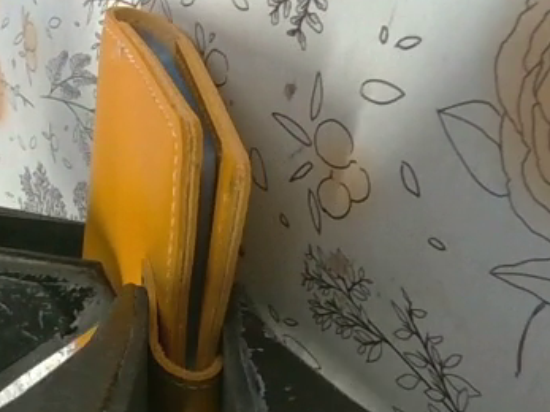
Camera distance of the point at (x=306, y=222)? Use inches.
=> Its depth is about 5.3 in.
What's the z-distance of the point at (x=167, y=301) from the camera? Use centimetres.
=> Estimated at 12.6 cm.
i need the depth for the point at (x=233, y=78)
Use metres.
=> 0.143 m or so.
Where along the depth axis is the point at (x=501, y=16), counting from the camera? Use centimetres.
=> The depth is 9.7 cm.
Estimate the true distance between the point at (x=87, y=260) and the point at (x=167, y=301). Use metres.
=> It's about 0.043 m.
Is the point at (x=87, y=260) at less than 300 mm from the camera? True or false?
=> True
